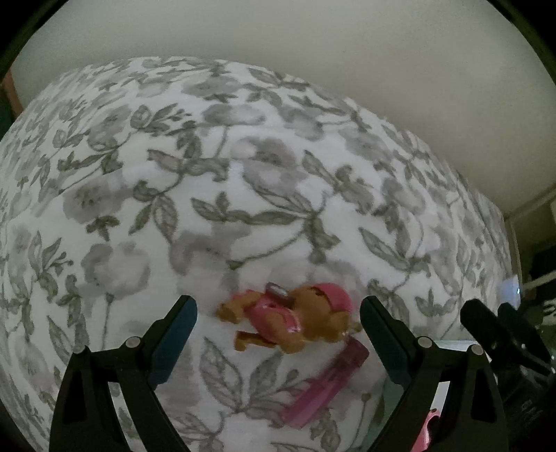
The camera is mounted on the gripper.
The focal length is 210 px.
Determine whether the point at (153, 327) is located at a distance greater than 5 cm from the camera. Reply YES or NO.
YES
Determine whether the point at (321, 335) is located at a distance greater than 5 cm from the camera. Reply YES or NO.
YES
Determine whether the point at (258, 289) is located at a distance greater than 20 cm from the camera. Reply YES or NO.
NO
Determine whether the point at (415, 322) is located at a distance greater than 6 cm from the camera. Reply YES or NO.
YES
Determine whether the point at (234, 217) is located at a distance greater than 7 cm from the camera. Reply YES or NO.
YES
Determine whether the point at (296, 373) is located at a distance greater than 6 cm from the camera. Reply YES or NO.
YES
How far off is the point at (296, 373) from the point at (234, 217)? Report lengths in centimeters. Round it.
12 cm
Say the depth of the point at (128, 311). Report lengths in centimeters. Round it.
12 cm
